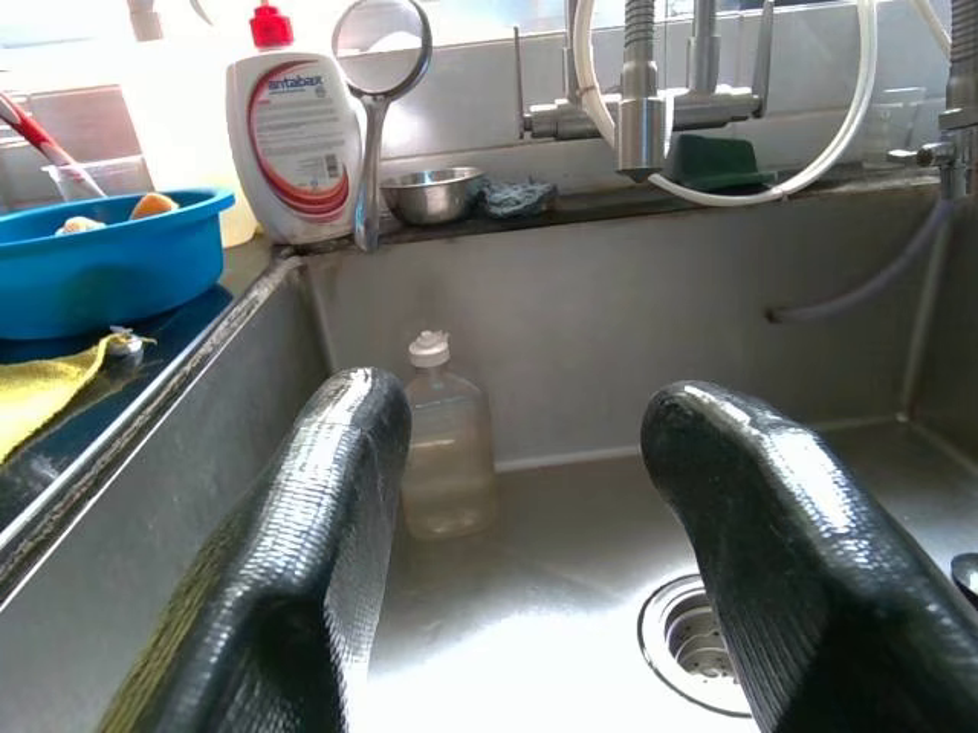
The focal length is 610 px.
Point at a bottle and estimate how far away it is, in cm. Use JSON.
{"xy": [443, 449], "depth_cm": 48.5}
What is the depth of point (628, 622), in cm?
42.2
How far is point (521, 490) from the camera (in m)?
0.56
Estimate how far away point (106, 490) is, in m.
0.20
